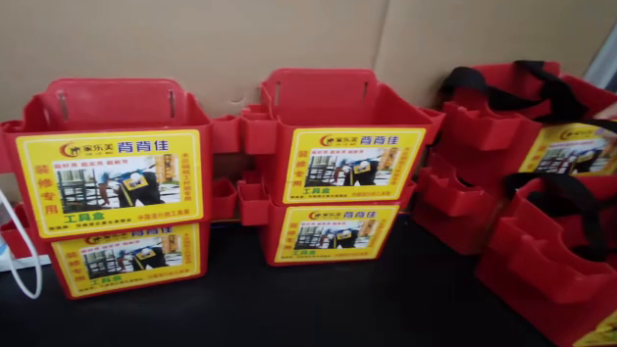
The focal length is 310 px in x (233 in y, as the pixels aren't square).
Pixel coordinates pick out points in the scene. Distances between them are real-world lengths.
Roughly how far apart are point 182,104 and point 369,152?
20.3cm

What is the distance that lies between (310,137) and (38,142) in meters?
0.210

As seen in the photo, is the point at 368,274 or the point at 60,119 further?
the point at 368,274

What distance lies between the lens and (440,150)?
17.64 inches

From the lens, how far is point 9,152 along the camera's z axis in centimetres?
18.1

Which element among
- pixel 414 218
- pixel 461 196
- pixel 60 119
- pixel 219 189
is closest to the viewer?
pixel 60 119

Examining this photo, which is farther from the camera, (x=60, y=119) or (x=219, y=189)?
(x=219, y=189)

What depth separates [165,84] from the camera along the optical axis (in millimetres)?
296

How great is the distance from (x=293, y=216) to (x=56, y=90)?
286mm

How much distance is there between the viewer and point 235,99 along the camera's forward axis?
34.1 cm

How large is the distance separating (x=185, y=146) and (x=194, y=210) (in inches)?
3.03

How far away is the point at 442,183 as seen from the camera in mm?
430

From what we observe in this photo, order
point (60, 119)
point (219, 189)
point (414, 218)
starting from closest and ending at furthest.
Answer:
point (60, 119), point (219, 189), point (414, 218)

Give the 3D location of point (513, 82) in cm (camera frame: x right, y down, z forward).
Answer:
(24.3, -14.9, 42.7)

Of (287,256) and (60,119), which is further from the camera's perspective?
(287,256)

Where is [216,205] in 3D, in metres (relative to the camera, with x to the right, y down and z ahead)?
(-0.104, 0.049, 0.349)

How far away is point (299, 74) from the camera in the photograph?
13.52 inches

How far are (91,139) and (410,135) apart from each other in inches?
10.71

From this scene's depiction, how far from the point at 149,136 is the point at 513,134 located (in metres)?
0.339

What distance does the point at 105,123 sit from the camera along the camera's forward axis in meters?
0.284

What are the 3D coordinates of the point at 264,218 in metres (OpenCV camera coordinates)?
(-0.048, 0.062, 0.338)

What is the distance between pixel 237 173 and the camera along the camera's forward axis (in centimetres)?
38.9

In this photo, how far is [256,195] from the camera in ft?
1.210
